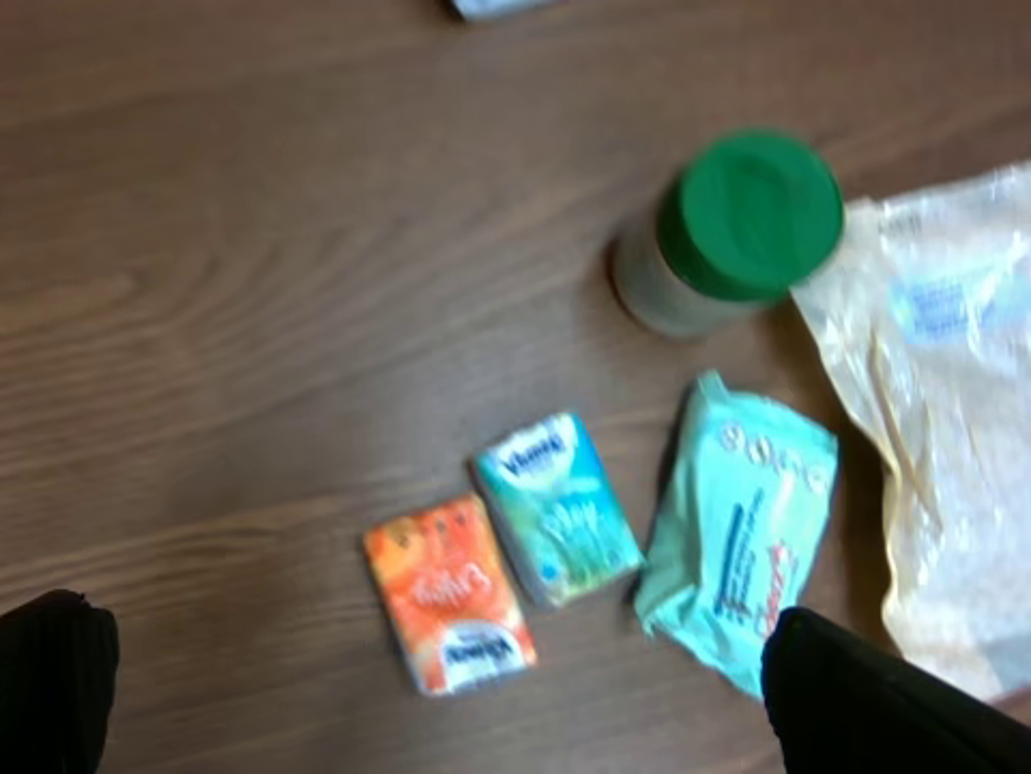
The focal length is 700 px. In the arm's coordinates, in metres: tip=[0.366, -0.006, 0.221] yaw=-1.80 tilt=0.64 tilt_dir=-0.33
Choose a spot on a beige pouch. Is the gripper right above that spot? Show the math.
Beige pouch: at (954, 314)
Going straight down, the gripper lands at: (399, 554)
Offset right in the picture ≈ 0.256 m
Offset up in the picture ≈ 0.109 m
Picture right, in the arm's axes = (cos(yaw), sin(yaw)) = (cos(-1.80), sin(-1.80)) = (-0.227, -0.974)
Picture up, in the arm's axes = (-sin(yaw), cos(yaw)) = (0.974, -0.227)
Move = offset right × picture right + offset up × picture up = 0.256 × (-0.227, -0.974) + 0.109 × (0.974, -0.227) = (0.048, -0.274) m
Target = tip + move = (0.366, -0.006) + (0.048, -0.274) = (0.414, -0.280) m
Length of the move = √(0.048² + (-0.274)²) = 0.278 m
Lined up (within 0.02 m)? 0.278 ≥ 0.02, so no
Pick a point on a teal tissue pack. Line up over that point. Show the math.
Teal tissue pack: at (540, 474)
Going straight down, the gripper lands at: (399, 554)
Offset right in the picture ≈ 0.059 m
Offset up in the picture ≈ 0.033 m
Picture right, in the arm's axes = (cos(yaw), sin(yaw)) = (cos(-1.80), sin(-1.80)) = (-0.227, -0.974)
Picture up, in the arm's axes = (-sin(yaw), cos(yaw)) = (0.974, -0.227)
Move = offset right × picture right + offset up × picture up = 0.059 × (-0.227, -0.974) + 0.033 × (0.974, -0.227) = (0.019, -0.065) m
Target = tip + move = (0.366, -0.006) + (0.019, -0.065) = (0.385, -0.071) m
Length of the move = √(0.019² + (-0.065)²) = 0.068 m
Lined up already (within 0.02 m)? 0.068 ≥ 0.02, so no
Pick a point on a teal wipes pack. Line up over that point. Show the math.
Teal wipes pack: at (744, 504)
Going straight down, the gripper lands at: (399, 554)
Offset right in the picture ≈ 0.153 m
Offset up in the picture ≈ 0.021 m
Picture right, in the arm's axes = (cos(yaw), sin(yaw)) = (cos(-1.80), sin(-1.80)) = (-0.227, -0.974)
Picture up, in the arm's axes = (-sin(yaw), cos(yaw)) = (0.974, -0.227)
Move = offset right × picture right + offset up × picture up = 0.153 × (-0.227, -0.974) + 0.021 × (0.974, -0.227) = (-0.014, -0.154) m
Target = tip + move = (0.366, -0.006) + (-0.014, -0.154) = (0.352, -0.160) m
Length of the move = √((-0.014)² + (-0.154)²) = 0.155 m
Lined up already (within 0.02 m)? 0.155 ≥ 0.02, so no
